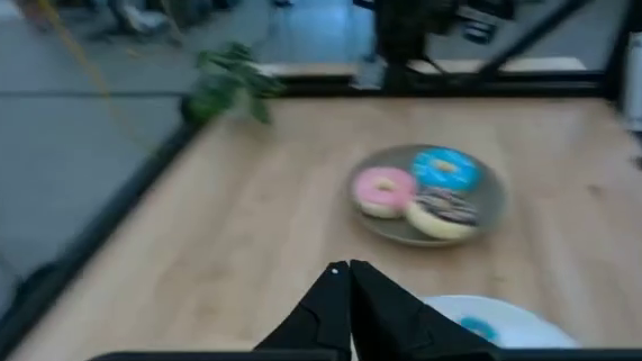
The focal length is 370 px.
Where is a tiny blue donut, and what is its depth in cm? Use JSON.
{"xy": [444, 168], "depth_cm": 48.7}
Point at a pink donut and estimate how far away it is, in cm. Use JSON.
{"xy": [383, 184], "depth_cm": 47.8}
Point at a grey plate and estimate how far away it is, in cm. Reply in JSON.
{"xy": [486, 196], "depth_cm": 46.0}
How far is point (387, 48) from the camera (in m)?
0.670
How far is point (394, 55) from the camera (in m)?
0.676
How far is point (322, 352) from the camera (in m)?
0.037
